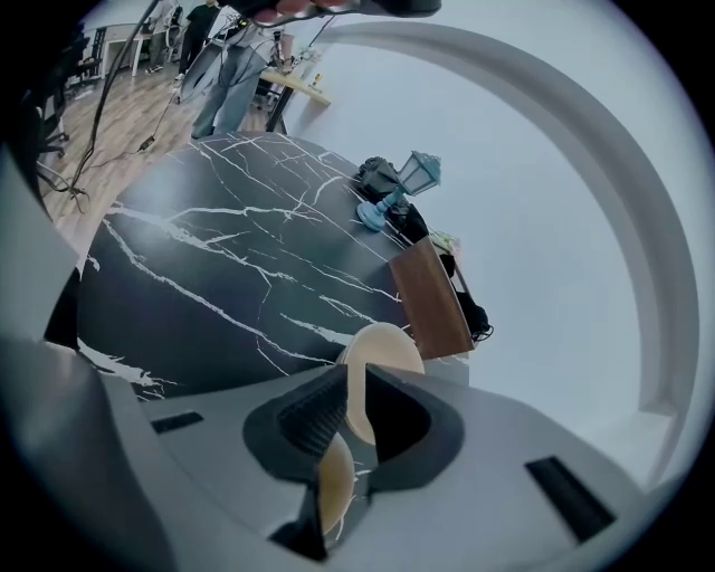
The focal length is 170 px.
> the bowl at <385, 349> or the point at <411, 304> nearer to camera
bowl at <385, 349>
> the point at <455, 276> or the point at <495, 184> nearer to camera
point at <455, 276>
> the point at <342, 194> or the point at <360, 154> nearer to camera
point at <342, 194>
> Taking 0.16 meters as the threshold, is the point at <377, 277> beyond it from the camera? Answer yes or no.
Yes.
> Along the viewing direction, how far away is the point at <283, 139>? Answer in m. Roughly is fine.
0.30
